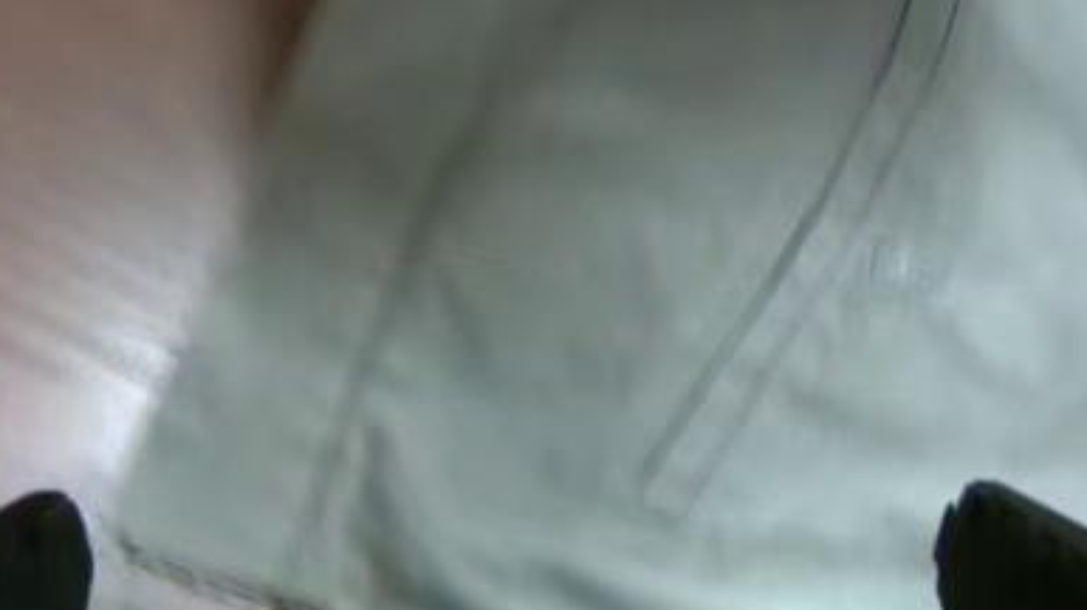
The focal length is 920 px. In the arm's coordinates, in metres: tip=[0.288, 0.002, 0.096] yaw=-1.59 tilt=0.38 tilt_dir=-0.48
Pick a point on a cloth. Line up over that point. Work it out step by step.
Cloth: pixel (791, 213)
Going straight down, the gripper lands at: (426, 312)
Offset right in the picture ~ 0.081 m
Offset up in the picture ~ 0.022 m
Picture right, in the arm's axes = (cos(yaw), sin(yaw)) = (cos(-1.59), sin(-1.59)) = (-0.019, -1.000)
Picture up, in the arm's axes = (-sin(yaw), cos(yaw)) = (1.000, -0.019)
Move = offset right * picture right + offset up * picture up = 0.081 * (-0.019, -1.000) + 0.022 * (1.000, -0.019) = (0.020, -0.081) m
Goal = tip + move = (0.288, 0.002) + (0.020, -0.081) = (0.308, -0.079) m
Distance to move = sqrt(0.020**2 + (-0.081)**2) = 0.083 m
Already lined up (within 0.02 m)? 0.083 >= 0.02, so no
